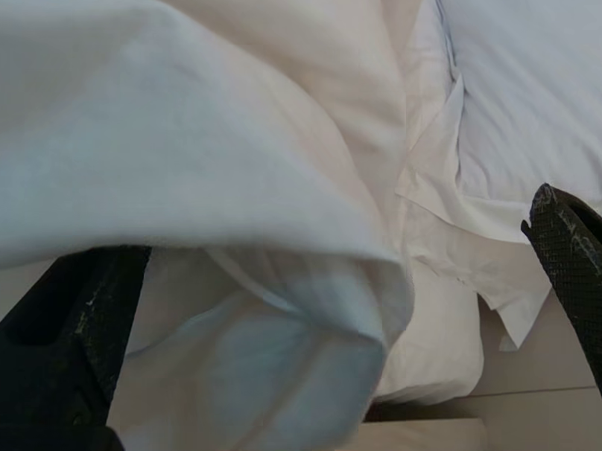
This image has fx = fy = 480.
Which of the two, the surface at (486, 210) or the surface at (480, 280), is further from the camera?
The surface at (480, 280).

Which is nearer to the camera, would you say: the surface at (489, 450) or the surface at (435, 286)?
The surface at (435, 286).

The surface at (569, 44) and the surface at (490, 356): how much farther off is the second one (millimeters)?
257mm.

